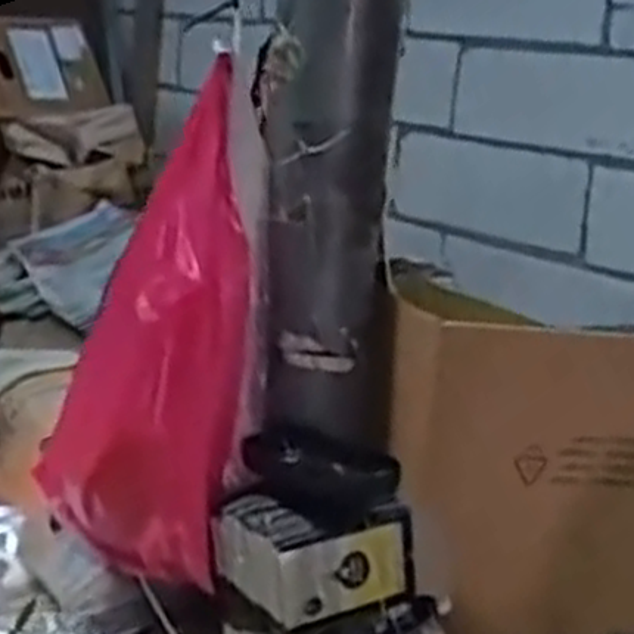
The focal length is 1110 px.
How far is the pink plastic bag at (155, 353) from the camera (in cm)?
74.7
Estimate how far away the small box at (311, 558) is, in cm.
70.3
